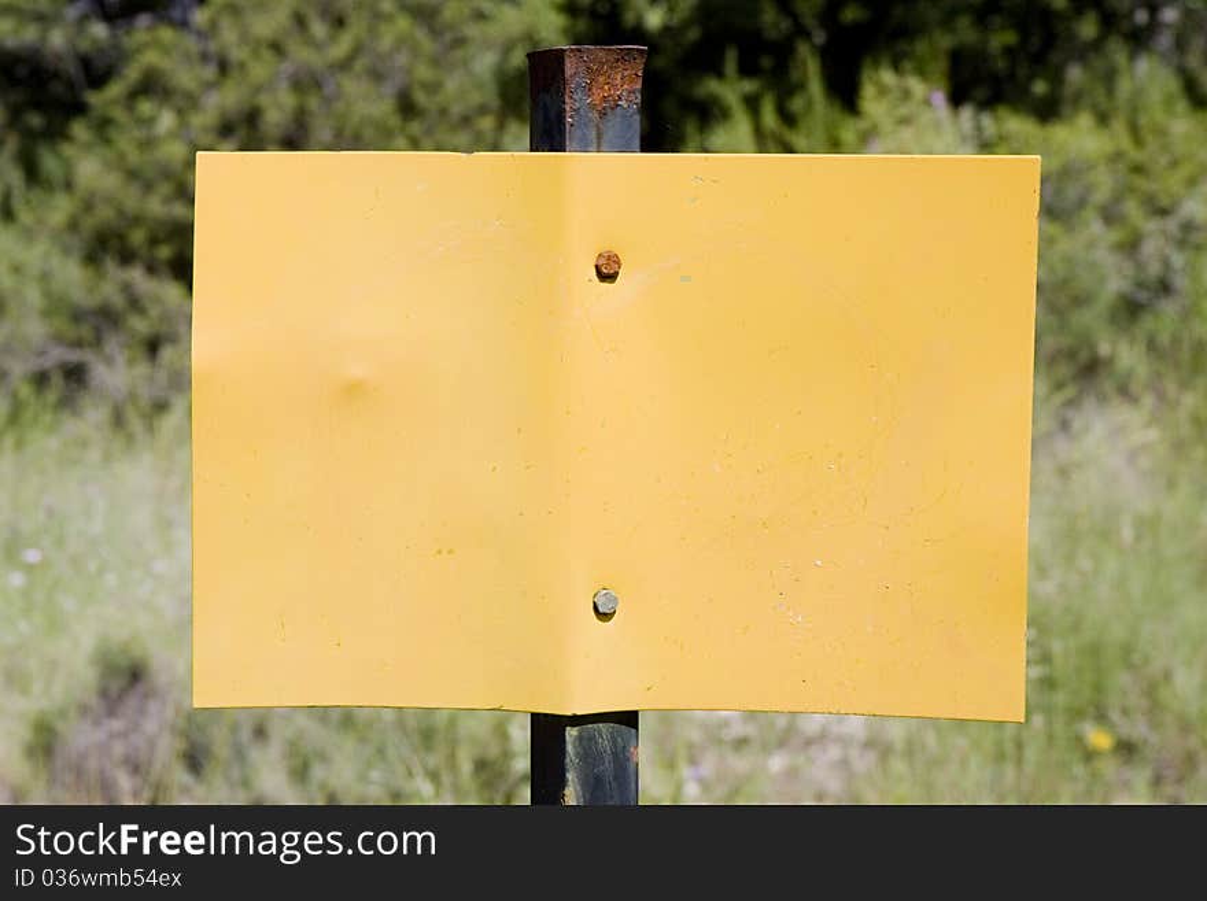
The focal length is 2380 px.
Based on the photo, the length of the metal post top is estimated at 0.06 meters.
